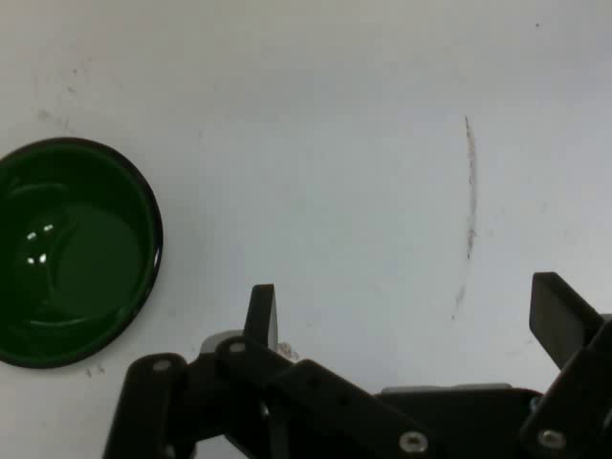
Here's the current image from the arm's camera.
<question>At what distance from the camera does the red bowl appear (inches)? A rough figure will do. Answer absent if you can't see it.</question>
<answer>absent</answer>
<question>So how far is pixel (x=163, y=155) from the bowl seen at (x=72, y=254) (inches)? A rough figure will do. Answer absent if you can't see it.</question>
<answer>4</answer>
